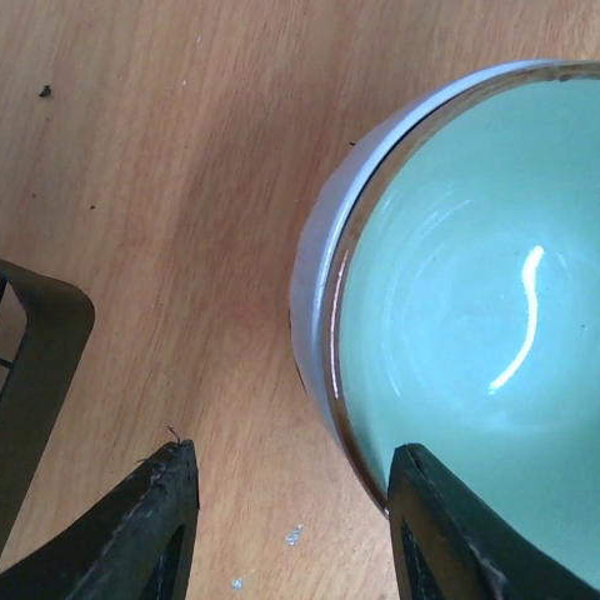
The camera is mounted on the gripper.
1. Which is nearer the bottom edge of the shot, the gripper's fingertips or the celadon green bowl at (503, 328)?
The gripper's fingertips
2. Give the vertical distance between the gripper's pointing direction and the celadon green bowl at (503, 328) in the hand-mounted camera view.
0.1 in up
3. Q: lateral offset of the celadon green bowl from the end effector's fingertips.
2.4 in to the right
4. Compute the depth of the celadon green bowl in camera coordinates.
Approximately 5.5 in
